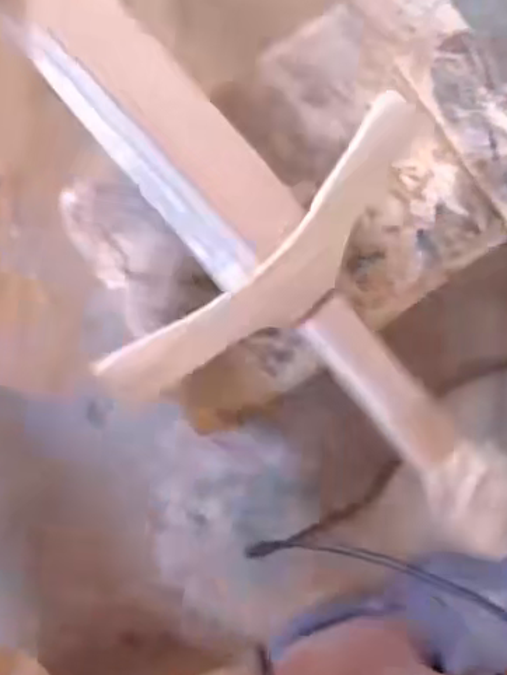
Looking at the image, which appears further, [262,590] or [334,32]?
[262,590]

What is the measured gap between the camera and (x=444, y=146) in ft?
1.91

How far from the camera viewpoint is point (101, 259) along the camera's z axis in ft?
1.91

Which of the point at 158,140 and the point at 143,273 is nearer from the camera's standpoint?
the point at 158,140

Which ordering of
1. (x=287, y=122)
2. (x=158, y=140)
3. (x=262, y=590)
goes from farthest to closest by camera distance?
(x=262, y=590) > (x=287, y=122) > (x=158, y=140)

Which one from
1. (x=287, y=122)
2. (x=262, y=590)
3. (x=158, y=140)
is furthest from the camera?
(x=262, y=590)

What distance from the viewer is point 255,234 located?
1.420 ft

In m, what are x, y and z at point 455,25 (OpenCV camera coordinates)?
(0.147, -0.226, 0.582)

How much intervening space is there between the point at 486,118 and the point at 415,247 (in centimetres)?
10.6

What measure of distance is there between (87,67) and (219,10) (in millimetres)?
390

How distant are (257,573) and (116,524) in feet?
0.44

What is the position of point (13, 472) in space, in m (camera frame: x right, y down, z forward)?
(-0.218, 0.123, 0.735)

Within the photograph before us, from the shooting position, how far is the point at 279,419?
0.73m

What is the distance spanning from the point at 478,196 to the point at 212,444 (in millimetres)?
322

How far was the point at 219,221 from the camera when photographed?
0.43m

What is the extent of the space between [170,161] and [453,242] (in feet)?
0.83

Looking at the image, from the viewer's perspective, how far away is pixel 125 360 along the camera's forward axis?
431mm

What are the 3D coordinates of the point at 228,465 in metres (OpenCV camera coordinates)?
(-0.022, 0.116, 0.735)

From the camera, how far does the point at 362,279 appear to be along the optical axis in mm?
591

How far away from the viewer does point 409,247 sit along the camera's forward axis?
580mm

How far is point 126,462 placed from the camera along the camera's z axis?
2.390 feet

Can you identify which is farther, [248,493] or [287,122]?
[248,493]

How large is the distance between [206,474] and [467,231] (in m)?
0.32
